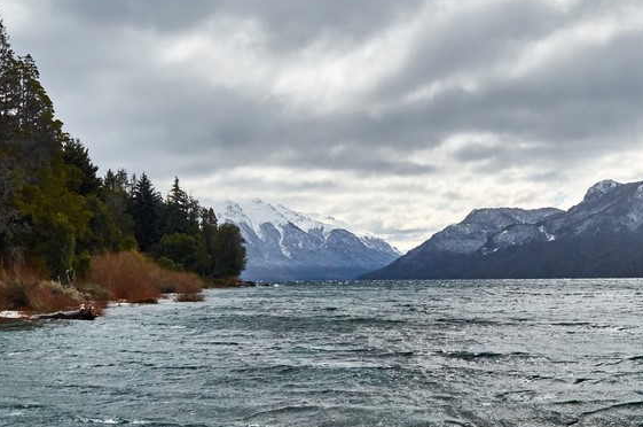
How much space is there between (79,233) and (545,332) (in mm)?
42775

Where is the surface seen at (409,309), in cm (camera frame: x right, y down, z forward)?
(829, 896, 5731)

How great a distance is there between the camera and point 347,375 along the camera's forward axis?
18.4 meters

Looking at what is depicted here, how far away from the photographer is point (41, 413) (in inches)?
516

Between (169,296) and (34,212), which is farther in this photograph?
(169,296)

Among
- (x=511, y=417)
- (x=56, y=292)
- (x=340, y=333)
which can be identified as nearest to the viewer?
(x=511, y=417)

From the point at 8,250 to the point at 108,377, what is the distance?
39425 millimetres

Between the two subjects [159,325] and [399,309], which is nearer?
[159,325]

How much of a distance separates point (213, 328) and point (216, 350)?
11090 millimetres

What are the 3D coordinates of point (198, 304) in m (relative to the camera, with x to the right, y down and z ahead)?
(-11.93, 9.20, 63.71)

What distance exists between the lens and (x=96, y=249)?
2850 inches

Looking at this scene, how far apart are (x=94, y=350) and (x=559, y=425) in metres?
18.3

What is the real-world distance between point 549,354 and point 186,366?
13.0 m

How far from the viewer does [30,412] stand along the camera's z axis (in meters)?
13.2

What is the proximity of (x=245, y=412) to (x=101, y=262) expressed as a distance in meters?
53.6

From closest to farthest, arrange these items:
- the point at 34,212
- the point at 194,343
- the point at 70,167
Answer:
1. the point at 194,343
2. the point at 34,212
3. the point at 70,167

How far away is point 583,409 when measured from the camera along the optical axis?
1285cm

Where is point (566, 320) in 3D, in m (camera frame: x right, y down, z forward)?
(16.15, 7.05, 39.22)

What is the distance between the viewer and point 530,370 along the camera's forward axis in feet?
61.5

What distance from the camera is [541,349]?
23954 mm

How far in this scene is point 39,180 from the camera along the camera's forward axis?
2304 inches

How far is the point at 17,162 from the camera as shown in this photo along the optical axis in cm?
5531

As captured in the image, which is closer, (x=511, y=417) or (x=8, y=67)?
(x=511, y=417)
